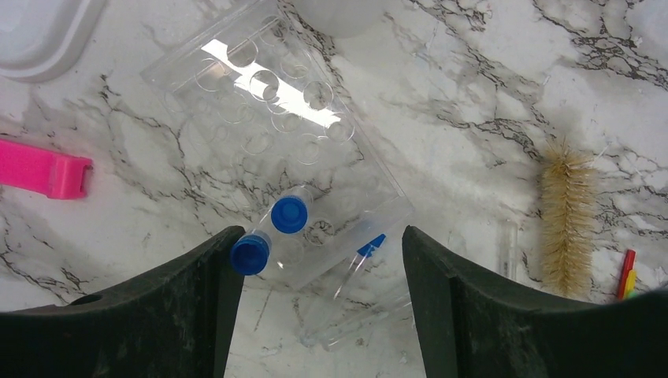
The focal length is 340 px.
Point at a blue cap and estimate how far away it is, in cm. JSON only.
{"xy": [288, 210], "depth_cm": 11.9}
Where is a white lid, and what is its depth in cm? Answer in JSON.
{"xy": [45, 25], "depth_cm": 17.9}
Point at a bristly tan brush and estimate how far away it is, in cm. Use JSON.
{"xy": [569, 173], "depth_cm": 18.9}
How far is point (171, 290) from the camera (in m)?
0.08
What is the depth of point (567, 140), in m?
0.21
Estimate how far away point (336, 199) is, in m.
0.21
